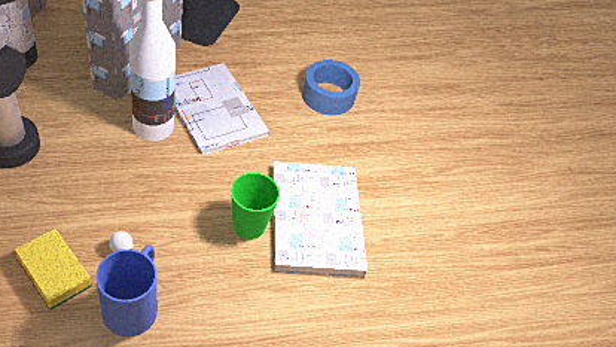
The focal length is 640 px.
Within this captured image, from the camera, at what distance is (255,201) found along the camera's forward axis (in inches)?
41.67

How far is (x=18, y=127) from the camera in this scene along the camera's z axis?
1.024 metres

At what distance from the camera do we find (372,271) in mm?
1054

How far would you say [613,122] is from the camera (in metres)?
1.391

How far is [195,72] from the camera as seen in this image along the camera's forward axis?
1.261 meters

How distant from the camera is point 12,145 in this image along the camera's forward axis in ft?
3.398

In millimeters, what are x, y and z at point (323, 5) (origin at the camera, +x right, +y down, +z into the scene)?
(29, -380, 1490)

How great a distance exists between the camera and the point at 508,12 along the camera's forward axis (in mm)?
1583

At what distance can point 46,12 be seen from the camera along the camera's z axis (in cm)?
131.8

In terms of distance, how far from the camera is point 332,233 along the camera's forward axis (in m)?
1.063
